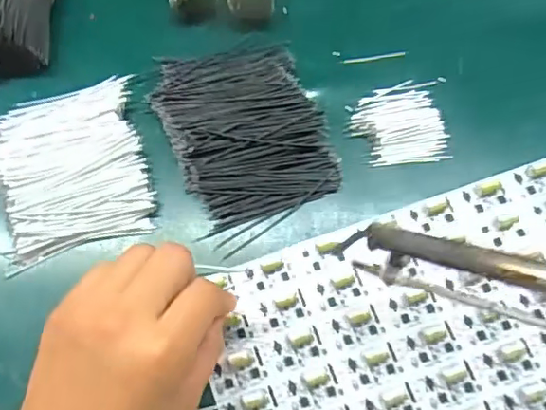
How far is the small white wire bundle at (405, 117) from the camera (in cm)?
36.3
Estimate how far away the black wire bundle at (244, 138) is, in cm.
35.9
